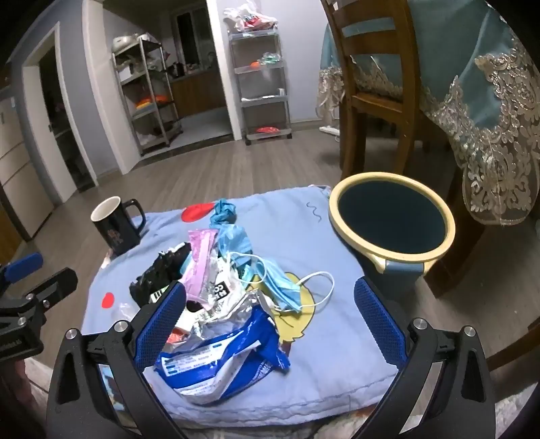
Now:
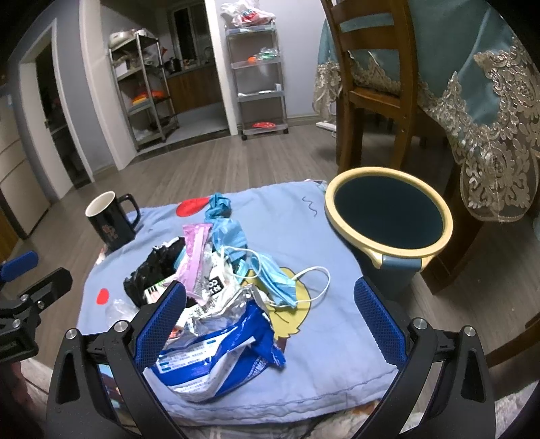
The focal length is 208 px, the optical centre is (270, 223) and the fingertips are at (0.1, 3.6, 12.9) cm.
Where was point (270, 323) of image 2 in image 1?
[275, 327]
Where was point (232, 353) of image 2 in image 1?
[237, 356]
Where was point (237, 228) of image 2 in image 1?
[242, 234]
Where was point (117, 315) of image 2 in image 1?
[120, 318]
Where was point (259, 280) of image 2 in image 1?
[264, 285]
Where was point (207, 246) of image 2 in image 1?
[212, 251]
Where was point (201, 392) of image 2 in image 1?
[207, 395]
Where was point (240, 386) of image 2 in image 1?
[245, 389]
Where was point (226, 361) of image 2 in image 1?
[232, 364]
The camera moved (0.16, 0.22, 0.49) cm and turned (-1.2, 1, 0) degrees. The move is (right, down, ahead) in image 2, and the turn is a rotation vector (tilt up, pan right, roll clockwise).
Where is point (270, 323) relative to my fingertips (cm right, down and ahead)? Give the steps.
Same point in image 1: (275, 327)
Lens distortion: small
Corrected for the turn = (275, 327) rotated by (1.2, -1, 0) degrees = (271, 322)
Parallax in x = 271 - 270 = 1 px, too small to triangulate
Estimated depth ≈ 18.8 cm
Right of the camera ≈ 0.0 cm
Down from the camera ≈ 9.8 cm
From the fingertips = (right, down, depth) - fingertips = (0.0, 9.8, 18.8) - (0.1, 3.6, 12.9) = (-0.1, 6.2, 5.9) cm
Between the fingers? no
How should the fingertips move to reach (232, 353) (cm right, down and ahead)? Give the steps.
Same point in image 1: (237, 356)
Lens distortion: too large to triangulate
Estimated depth ≈ 16.8 cm
Right of the camera ≈ -3.7 cm
Down from the camera ≈ 12.4 cm
From the fingertips = (right, down, depth) - fingertips = (-3.7, 12.4, 16.8) - (0.1, 3.6, 12.9) = (-3.8, 8.8, 3.9) cm
Between the fingers? no
